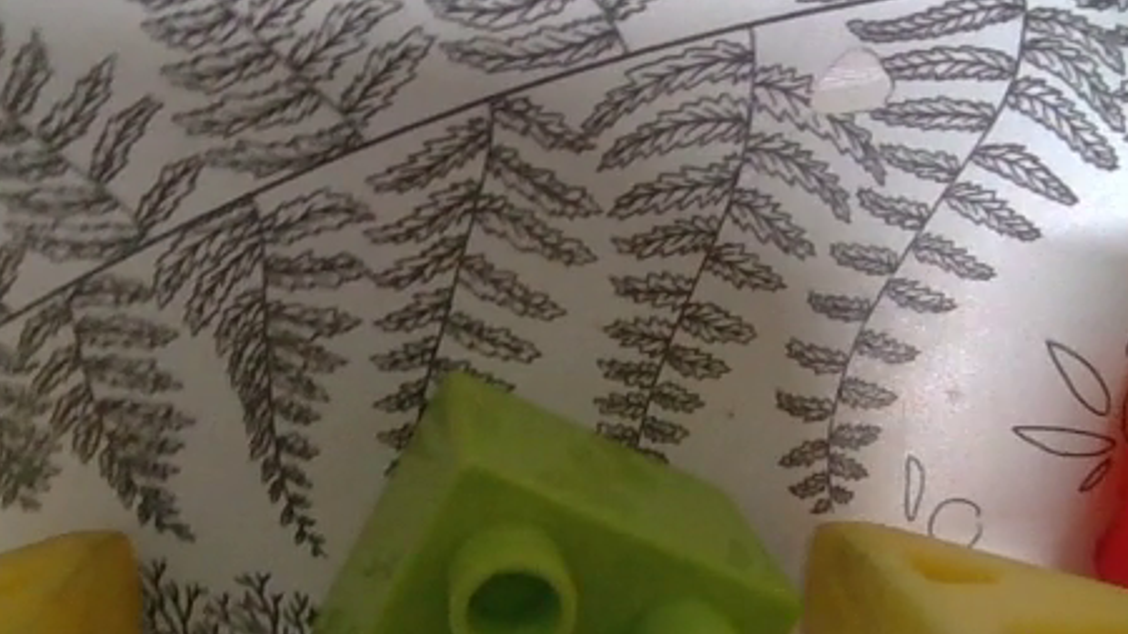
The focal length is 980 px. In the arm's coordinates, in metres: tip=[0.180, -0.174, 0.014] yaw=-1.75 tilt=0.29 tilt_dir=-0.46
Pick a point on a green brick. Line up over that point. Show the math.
Green brick: at (532, 625)
Spot straight below the gripper: (471, 571)
Error right in the image ≈ 0.003 m
Error up in the image ≈ 0.006 m, ignoring height (the point only appears below the landing spot because of the viewpoint)
Image right, in the arm's axes = (cos(yaw), sin(yaw)) = (cos(-1.75), sin(-1.75)) = (-0.178, -0.984)
Image up, in the arm's axes = (-sin(yaw), cos(yaw)) = (0.984, -0.178)
Move = error right · image right + error up · image up = 0.003 · (-0.178, -0.984) + 0.006 · (0.984, -0.178) = (0.005, -0.004) m
New position = tip + move = (0.180, -0.174) + (0.005, -0.004) = (0.185, -0.178) m
Length of the move = √(0.005² + (-0.004)²) = 0.006 m
Lined up to begin with (within 0.02 m)? 0.006 < 0.02, so yes
